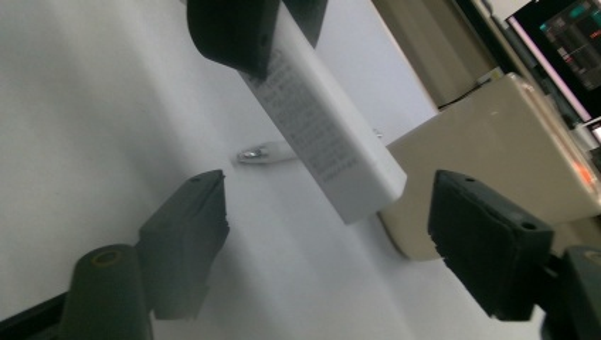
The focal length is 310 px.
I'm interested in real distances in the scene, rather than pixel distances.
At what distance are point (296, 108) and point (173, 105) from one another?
0.09 metres

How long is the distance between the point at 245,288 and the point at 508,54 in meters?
1.06

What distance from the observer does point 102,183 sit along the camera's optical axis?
11.2 cm

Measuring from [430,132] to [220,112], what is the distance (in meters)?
0.12

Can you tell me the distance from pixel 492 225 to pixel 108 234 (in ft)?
0.38

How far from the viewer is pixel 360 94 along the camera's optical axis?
0.958ft

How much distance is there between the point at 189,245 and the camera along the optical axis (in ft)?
0.22

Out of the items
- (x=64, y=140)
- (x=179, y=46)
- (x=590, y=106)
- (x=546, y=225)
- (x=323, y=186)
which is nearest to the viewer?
(x=546, y=225)

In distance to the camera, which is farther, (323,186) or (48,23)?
(48,23)

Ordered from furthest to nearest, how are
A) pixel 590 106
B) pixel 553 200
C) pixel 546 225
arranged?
pixel 590 106, pixel 553 200, pixel 546 225

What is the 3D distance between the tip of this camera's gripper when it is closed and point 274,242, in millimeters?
52

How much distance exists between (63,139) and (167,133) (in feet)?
0.13

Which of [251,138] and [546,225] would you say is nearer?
[546,225]

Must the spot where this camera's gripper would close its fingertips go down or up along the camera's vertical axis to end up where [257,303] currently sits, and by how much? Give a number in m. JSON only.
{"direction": "down", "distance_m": 0.050}

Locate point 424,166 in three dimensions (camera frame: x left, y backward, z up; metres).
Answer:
(-0.075, -0.184, 0.002)

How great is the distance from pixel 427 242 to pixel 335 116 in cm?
14.2

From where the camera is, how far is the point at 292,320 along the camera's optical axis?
137 mm

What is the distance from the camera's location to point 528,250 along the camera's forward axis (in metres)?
0.06

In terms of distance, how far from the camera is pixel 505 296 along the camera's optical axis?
0.217 ft

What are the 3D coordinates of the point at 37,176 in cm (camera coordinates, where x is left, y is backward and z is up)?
(8.6, -10.1, -0.2)

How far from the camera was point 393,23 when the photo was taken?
146.5 cm

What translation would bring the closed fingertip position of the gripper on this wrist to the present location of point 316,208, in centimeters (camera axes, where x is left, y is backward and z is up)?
(-0.1, -6.8, -1.6)

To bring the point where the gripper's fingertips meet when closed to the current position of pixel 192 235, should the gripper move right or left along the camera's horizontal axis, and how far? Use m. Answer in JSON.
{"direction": "left", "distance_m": 0.033}

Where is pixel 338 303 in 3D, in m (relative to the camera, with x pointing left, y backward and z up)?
(-0.020, -0.158, -0.069)

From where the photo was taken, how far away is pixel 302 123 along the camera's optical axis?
8.6 cm

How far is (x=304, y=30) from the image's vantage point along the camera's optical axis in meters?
0.10

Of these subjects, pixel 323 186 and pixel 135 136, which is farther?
pixel 135 136
